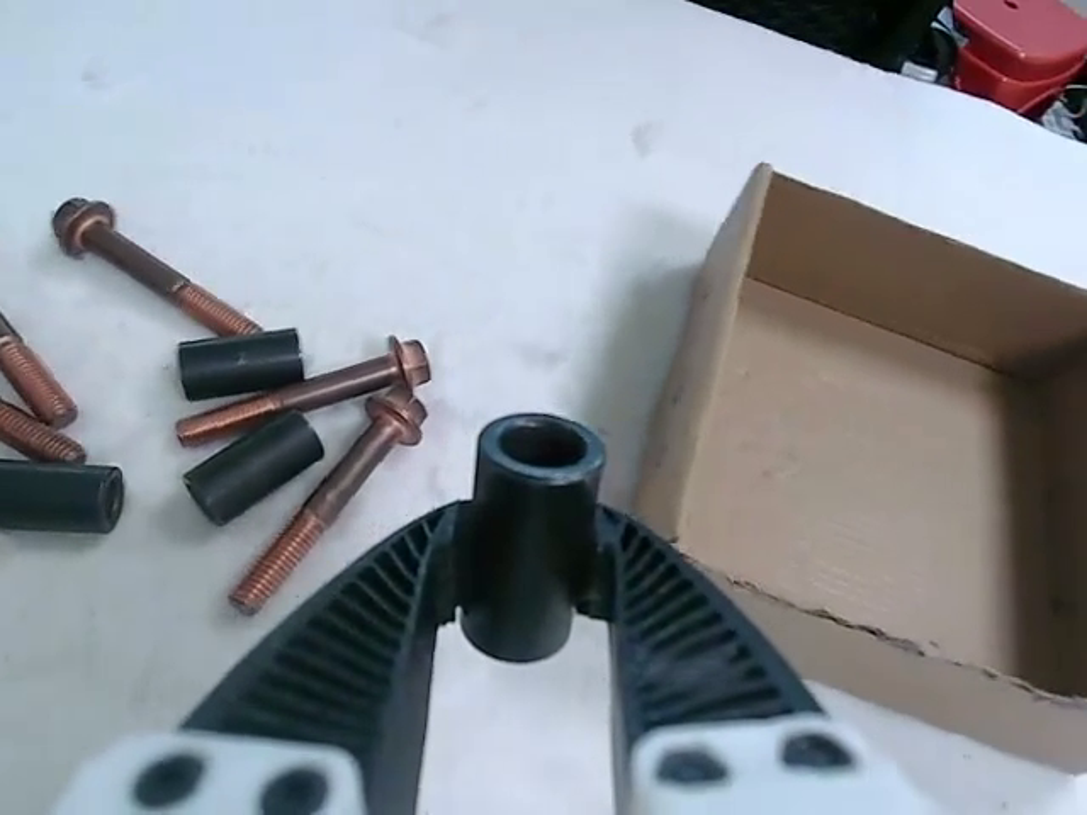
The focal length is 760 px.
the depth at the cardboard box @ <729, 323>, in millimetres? ~215 millimetres.
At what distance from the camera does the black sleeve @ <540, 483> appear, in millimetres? ~111 millimetres.
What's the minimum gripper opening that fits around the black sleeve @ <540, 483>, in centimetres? ~2 centimetres.
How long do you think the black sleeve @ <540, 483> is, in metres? ~0.04 metres.
